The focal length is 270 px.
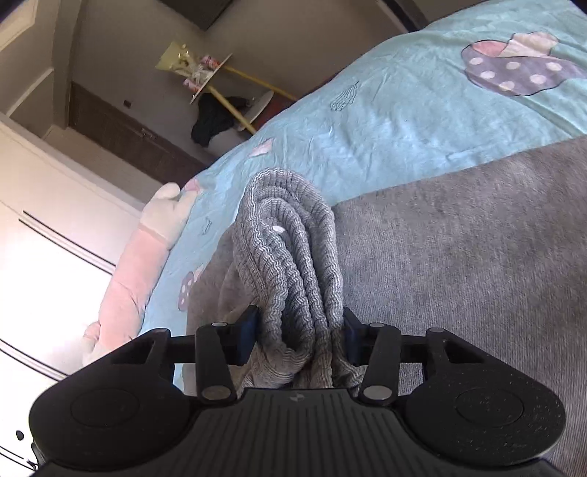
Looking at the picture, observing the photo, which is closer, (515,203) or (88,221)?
(515,203)

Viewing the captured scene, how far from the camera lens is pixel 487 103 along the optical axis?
0.550 ft

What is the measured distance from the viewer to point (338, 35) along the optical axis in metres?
1.277

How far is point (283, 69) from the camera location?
1.589m

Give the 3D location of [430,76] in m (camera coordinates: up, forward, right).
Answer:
(0.192, 0.232, 0.147)

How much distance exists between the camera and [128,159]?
9.162 ft

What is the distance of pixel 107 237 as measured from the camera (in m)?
1.416

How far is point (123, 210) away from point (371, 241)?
1.825 metres

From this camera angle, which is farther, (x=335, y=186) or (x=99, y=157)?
(x=99, y=157)

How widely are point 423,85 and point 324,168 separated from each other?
0.150 metres

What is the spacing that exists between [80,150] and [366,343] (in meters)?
3.712

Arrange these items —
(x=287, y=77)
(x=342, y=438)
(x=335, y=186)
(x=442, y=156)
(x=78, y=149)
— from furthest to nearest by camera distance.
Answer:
(x=78, y=149) → (x=287, y=77) → (x=335, y=186) → (x=442, y=156) → (x=342, y=438)

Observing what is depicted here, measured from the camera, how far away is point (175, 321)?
48.1 centimetres

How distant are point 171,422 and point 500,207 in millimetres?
148

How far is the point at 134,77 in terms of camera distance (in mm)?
1720

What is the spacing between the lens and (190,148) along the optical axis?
8.216ft

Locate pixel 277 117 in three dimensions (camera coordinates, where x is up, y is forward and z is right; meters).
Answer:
(0.266, 0.508, -0.041)

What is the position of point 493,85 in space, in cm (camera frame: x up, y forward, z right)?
(14.8, 16.6, 17.7)

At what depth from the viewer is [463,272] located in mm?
115

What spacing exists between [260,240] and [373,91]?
293 mm

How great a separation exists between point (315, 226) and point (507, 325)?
0.106 m

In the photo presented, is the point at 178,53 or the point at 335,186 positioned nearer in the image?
the point at 335,186

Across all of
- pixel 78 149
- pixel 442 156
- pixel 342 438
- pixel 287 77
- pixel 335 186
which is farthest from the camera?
pixel 78 149
